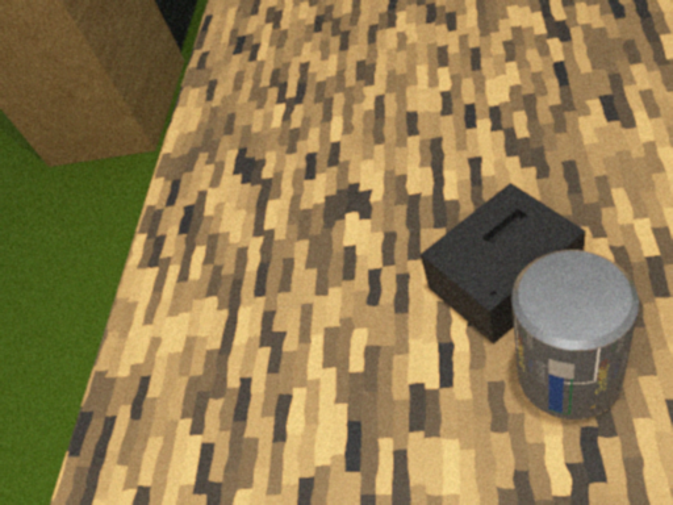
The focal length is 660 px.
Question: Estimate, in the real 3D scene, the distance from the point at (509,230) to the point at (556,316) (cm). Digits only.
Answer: 13.4

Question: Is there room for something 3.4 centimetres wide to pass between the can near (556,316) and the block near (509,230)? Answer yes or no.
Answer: No.

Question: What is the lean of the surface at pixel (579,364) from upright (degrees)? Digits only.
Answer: 0

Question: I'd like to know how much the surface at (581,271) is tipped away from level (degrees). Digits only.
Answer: 0

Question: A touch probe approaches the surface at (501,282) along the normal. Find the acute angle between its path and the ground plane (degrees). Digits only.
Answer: 90

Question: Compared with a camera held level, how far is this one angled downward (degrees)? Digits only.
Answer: 50

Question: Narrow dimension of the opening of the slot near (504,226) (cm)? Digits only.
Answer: 1.0

